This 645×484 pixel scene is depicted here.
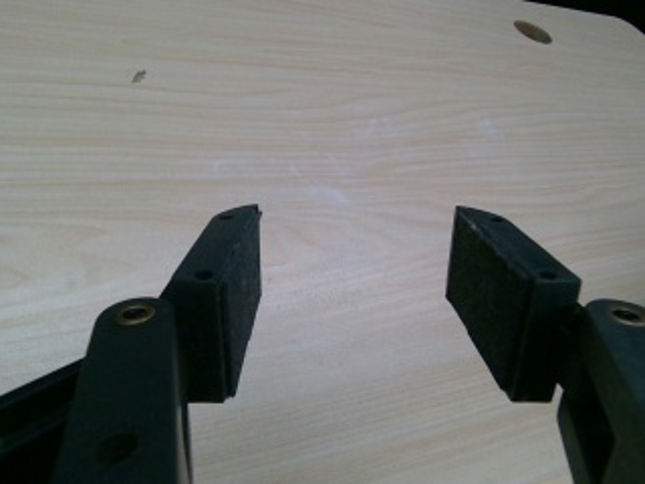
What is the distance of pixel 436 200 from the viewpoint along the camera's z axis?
0.28 m

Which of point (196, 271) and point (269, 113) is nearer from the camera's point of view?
point (196, 271)

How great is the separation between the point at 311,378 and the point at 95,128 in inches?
7.17

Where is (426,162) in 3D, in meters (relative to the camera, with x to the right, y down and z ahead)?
(0.073, -0.056, 0.305)

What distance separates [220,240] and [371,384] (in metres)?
0.13

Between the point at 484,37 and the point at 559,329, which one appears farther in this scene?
the point at 484,37

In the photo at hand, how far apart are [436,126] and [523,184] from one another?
0.255 ft

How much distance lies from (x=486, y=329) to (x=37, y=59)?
0.30m

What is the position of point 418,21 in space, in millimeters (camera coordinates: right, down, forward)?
(97, -224, 441)

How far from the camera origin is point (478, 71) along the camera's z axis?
16.14 inches

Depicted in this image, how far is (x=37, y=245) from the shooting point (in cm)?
19.6

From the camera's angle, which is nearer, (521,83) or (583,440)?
(583,440)

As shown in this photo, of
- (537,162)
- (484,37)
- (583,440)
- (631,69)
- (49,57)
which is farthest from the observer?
(631,69)

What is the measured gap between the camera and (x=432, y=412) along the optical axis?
0.20m

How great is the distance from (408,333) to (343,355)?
0.122ft

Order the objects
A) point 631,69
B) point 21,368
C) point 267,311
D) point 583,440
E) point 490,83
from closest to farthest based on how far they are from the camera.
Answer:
point 583,440 → point 21,368 → point 267,311 → point 490,83 → point 631,69

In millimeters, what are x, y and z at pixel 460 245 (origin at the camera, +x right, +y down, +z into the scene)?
(35, 1, 110)

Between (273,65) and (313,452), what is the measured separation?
26.7cm

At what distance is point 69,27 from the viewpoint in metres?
0.29

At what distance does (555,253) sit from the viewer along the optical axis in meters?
0.28

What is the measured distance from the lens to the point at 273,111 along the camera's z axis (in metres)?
0.29

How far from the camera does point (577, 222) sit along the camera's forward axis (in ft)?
1.01

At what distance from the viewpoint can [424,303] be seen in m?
0.23
